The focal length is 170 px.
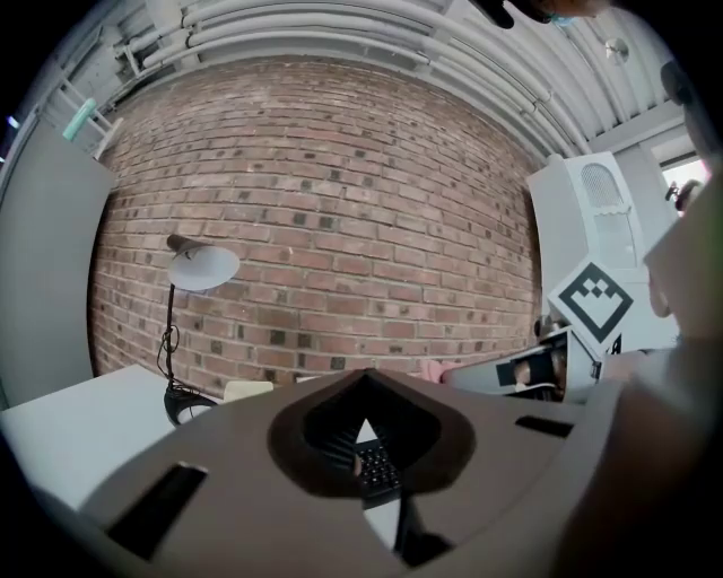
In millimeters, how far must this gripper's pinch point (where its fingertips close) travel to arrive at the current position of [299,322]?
394

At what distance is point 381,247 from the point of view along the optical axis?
0.52m

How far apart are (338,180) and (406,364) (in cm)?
63.6

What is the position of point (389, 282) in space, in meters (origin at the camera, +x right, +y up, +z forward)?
(0.081, 0.015, 0.515)

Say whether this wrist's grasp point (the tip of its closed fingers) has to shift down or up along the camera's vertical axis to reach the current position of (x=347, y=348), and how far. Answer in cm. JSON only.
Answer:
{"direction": "down", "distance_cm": 12.4}

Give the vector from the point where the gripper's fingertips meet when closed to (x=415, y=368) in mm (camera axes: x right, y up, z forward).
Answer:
(166, -215, 410)

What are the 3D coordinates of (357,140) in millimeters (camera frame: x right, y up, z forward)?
(-19, 548, 518)

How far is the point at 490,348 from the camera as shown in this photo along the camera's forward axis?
0.60m

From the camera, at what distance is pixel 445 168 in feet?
1.96

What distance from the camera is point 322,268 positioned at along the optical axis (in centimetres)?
47.5

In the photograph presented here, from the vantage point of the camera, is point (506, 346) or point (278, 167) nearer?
point (278, 167)

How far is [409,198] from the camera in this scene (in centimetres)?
54.7

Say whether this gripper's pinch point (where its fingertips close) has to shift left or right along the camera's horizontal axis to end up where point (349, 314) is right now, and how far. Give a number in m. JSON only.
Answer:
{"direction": "left", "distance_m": 0.045}

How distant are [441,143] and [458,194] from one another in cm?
28.2

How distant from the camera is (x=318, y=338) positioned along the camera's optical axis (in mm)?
464

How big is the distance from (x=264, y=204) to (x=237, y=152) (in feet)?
0.87

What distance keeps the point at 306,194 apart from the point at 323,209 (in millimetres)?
74

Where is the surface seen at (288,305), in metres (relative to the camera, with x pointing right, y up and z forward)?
(-0.206, -0.050, 0.451)

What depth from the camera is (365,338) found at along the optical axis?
19.37 inches

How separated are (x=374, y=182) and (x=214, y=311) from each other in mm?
647

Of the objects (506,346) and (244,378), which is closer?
(244,378)

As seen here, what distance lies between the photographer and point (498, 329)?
2.004ft

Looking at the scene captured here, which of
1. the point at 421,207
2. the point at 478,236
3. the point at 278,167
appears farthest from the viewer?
the point at 478,236

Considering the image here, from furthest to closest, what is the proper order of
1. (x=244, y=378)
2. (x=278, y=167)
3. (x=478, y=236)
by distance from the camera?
(x=478, y=236) → (x=278, y=167) → (x=244, y=378)

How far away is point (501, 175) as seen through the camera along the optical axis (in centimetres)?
69.3

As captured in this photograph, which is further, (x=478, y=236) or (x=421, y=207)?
(x=478, y=236)

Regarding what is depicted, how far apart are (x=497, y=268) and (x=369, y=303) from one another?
592 mm
